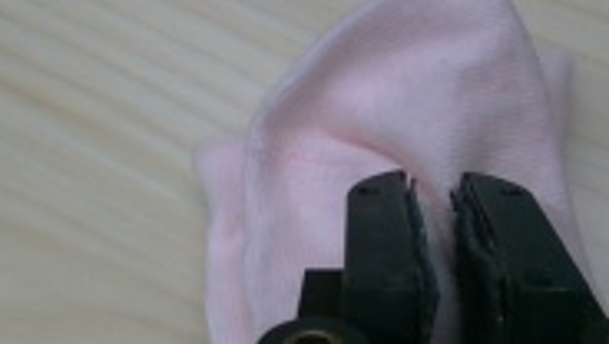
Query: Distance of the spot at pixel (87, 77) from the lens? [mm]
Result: 169mm
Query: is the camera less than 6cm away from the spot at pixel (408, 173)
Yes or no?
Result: No
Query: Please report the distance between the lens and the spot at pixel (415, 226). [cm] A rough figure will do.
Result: 9cm
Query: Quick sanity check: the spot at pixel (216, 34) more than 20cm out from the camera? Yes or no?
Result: No
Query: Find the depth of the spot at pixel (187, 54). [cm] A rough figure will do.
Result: 17cm
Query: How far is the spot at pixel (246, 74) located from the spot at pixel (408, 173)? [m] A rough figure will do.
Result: 0.07m
